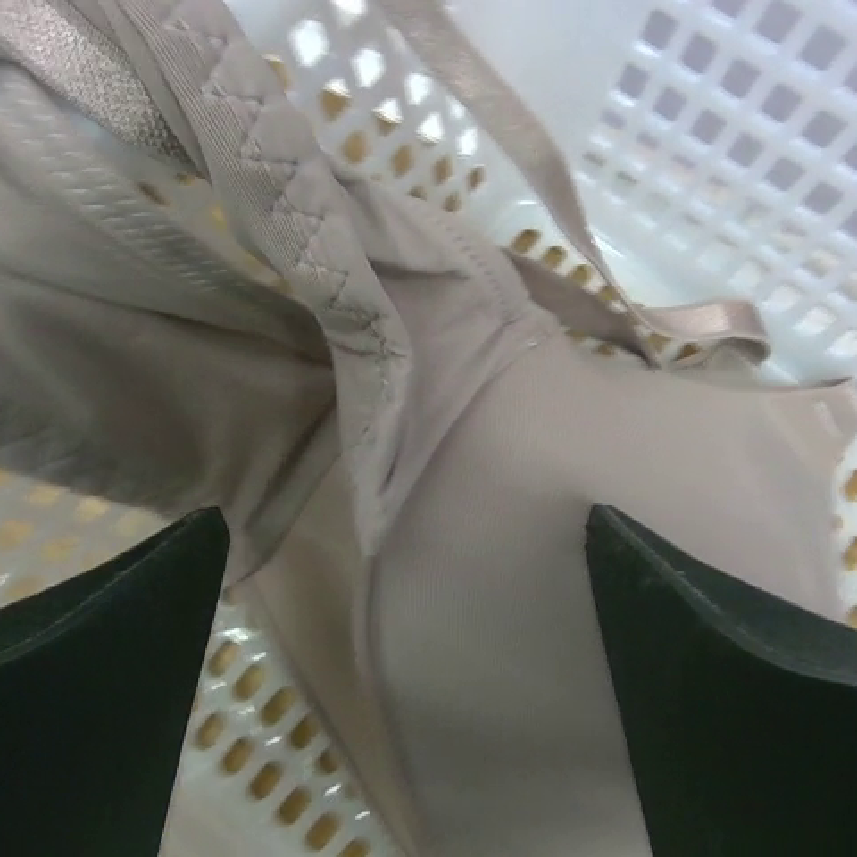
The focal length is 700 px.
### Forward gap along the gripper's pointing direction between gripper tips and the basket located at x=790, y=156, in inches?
2.6 in.

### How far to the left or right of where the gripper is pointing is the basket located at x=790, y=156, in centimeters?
Right 8.7 cm.

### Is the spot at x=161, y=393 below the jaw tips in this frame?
No.

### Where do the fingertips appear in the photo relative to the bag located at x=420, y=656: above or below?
Above.

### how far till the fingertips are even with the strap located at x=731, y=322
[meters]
0.055 m.

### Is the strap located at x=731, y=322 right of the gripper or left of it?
Right.

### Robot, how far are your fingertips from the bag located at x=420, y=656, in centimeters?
2.9 cm.

